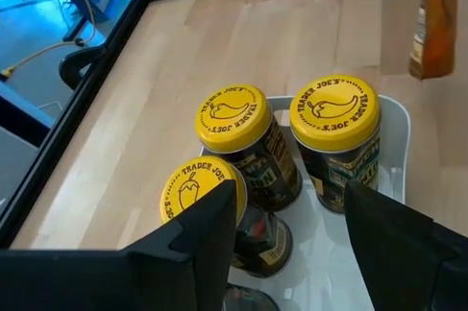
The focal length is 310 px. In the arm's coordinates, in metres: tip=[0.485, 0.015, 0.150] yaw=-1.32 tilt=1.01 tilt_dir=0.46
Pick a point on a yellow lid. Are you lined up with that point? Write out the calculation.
Yellow lid: at (335, 104)
Going straight down, the gripper lands at: (333, 282)
Gap right in the picture ≈ 0.025 m
Gap up in the picture ≈ 0.068 m
Picture right, in the arm's axes = (cos(yaw), sin(yaw)) = (cos(-1.32), sin(-1.32)) = (0.248, -0.969)
Picture up, in the arm's axes = (-sin(yaw), cos(yaw)) = (0.969, 0.248)
Move = gap right × picture right + gap up × picture up = 0.025 × (0.248, -0.969) + 0.068 × (0.969, 0.248) = (0.072, -0.007) m
Goal = tip + move = (0.485, 0.015) + (0.072, -0.007) = (0.557, 0.008) m
Distance to move = √(0.072² + (-0.007)²) = 0.072 m
Lined up (within 0.02 m)? 0.072 ≥ 0.02, so no
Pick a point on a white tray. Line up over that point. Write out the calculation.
White tray: at (319, 283)
Going straight down, the gripper lands at: (333, 282)
Gap right in the picture ≈ -0.009 m
Gap up in the picture ≈ 0.000 m
Picture right, in the arm's axes = (cos(yaw), sin(yaw)) = (cos(-1.32), sin(-1.32)) = (0.248, -0.969)
Picture up, in the arm's axes = (-sin(yaw), cos(yaw)) = (0.969, 0.248)
Move = gap right × picture right + gap up × picture up = -0.009 × (0.248, -0.969) + 0.000 × (0.969, 0.248) = (-0.002, 0.009) m
Goal = tip + move = (0.485, 0.015) + (-0.002, 0.009) = (0.483, 0.024) m
Distance to move = √((-0.002)² + 0.009²) = 0.009 m
Lined up before moving (within 0.02 m)? 0.009 < 0.02, so yes
